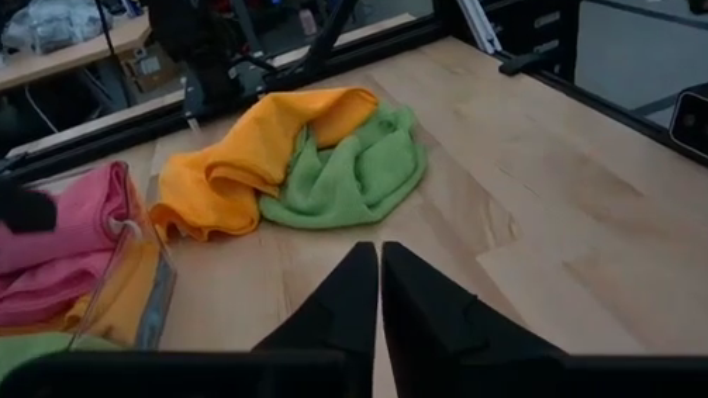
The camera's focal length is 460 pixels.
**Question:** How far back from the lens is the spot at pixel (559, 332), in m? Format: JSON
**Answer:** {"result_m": 0.277}

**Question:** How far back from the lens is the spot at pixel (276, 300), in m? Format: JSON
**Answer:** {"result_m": 0.352}

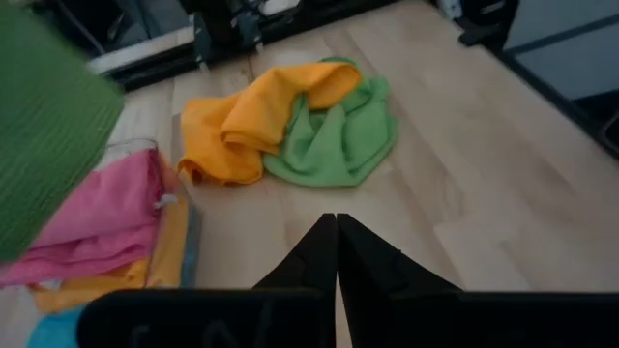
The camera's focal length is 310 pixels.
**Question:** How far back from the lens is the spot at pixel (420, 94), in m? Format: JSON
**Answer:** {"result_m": 0.422}

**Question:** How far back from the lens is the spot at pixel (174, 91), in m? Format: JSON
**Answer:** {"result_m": 0.551}

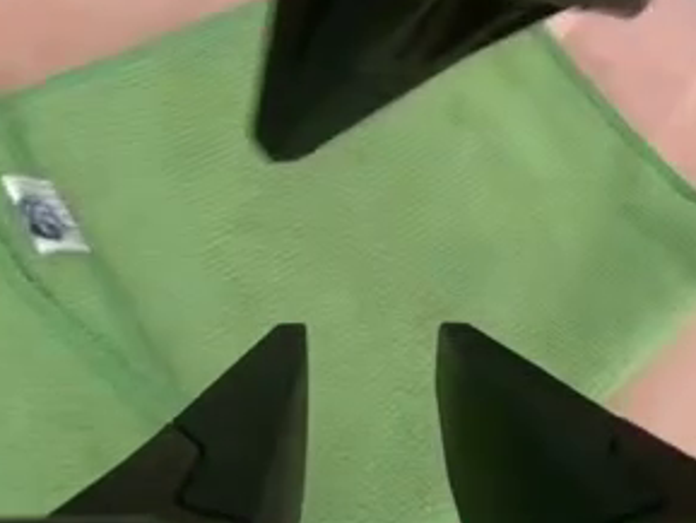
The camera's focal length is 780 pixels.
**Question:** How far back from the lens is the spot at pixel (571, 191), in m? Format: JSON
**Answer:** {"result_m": 0.244}

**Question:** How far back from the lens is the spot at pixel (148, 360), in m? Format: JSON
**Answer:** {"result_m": 0.182}

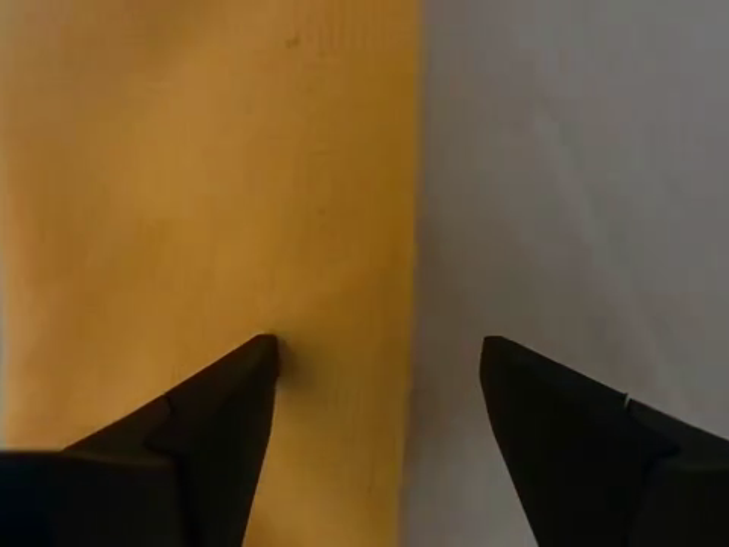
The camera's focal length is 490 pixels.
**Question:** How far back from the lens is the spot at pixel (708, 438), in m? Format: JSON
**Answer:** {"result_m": 0.065}

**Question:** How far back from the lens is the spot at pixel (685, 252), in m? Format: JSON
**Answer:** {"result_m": 0.120}

